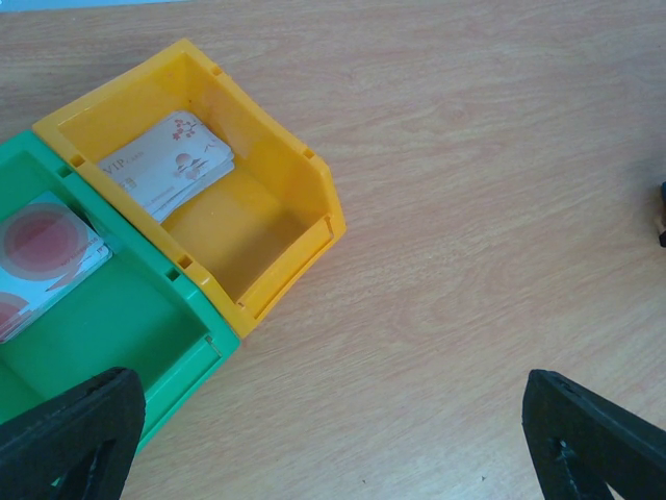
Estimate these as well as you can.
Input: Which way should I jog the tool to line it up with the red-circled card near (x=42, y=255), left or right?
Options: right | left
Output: left
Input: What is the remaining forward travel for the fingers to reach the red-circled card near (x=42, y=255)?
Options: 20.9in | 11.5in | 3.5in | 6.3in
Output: 6.3in
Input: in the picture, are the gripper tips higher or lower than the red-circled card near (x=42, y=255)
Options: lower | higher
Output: lower
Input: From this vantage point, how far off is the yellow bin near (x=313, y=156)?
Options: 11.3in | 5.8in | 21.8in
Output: 11.3in
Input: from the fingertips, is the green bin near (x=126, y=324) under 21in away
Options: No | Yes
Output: Yes
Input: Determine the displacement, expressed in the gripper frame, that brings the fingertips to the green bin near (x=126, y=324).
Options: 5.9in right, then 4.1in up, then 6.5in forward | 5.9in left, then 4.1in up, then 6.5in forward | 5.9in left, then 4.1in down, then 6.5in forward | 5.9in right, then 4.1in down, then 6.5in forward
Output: 5.9in left, then 4.1in down, then 6.5in forward
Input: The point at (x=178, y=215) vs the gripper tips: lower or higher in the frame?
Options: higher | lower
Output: higher
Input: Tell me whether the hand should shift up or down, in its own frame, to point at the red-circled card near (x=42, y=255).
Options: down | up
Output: down
